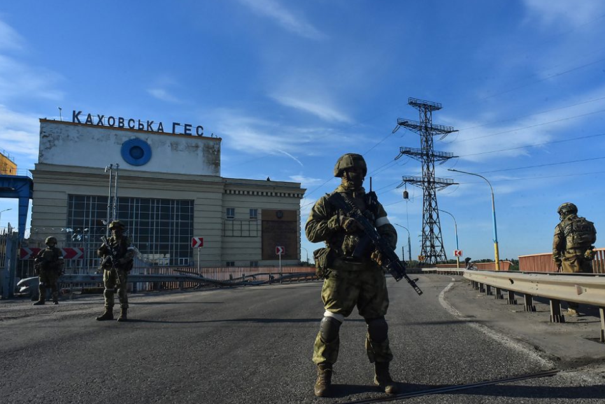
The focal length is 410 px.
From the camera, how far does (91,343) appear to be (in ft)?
16.7

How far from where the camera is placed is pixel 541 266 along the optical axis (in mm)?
15491

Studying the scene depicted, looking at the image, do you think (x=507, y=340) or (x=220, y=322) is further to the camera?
(x=220, y=322)

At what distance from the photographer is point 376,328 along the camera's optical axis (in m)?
3.23

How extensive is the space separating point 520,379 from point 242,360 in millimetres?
2477

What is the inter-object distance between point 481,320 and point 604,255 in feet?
21.1

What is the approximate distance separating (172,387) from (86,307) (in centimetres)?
784

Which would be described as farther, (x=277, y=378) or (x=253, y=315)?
(x=253, y=315)

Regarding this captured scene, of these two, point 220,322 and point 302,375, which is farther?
point 220,322

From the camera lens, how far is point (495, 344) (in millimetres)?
4618

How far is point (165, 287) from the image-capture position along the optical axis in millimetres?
18664

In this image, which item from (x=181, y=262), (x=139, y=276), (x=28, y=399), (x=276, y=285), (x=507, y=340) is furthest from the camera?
(x=181, y=262)

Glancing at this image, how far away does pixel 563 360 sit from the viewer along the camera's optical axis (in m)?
3.83

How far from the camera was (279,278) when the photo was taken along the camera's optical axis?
26716mm

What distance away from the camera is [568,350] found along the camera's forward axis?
13.9ft

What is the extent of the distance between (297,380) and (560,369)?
7.44ft

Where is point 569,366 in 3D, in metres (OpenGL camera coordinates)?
(2.34, -1.45, -3.60)

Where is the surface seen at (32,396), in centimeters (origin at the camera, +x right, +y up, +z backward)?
(-202, -145, -301)

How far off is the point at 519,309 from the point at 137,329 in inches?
280

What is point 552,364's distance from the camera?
3683mm

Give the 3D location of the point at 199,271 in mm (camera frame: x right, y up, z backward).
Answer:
(-5940, -4009, -23233)

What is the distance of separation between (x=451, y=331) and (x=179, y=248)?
124ft

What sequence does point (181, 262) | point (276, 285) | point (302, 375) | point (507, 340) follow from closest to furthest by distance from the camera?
1. point (302, 375)
2. point (507, 340)
3. point (276, 285)
4. point (181, 262)
